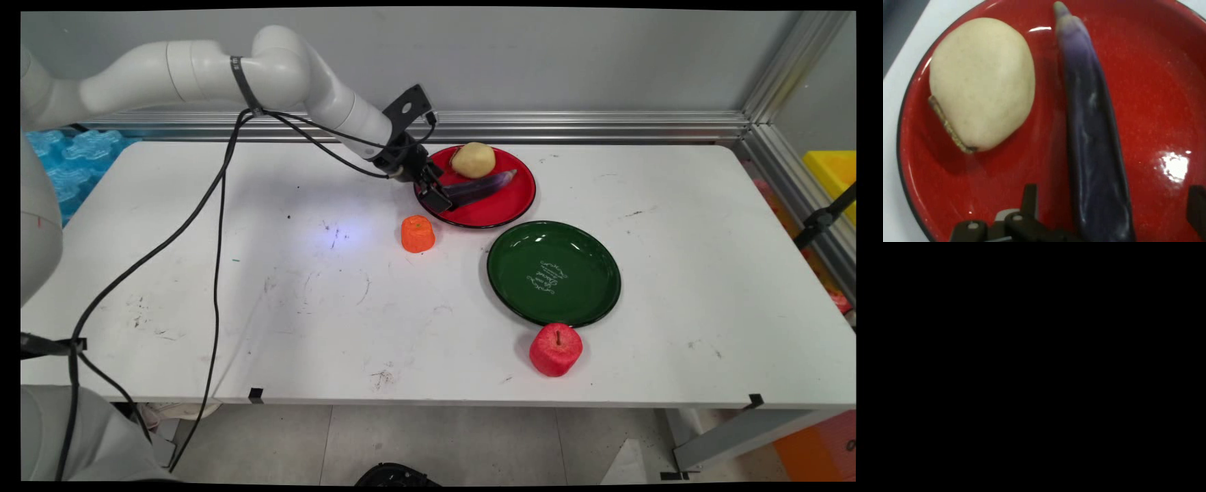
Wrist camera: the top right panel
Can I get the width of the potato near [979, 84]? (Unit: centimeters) about 7 cm
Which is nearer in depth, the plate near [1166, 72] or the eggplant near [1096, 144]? the eggplant
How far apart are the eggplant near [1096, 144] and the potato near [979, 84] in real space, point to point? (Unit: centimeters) about 8 cm
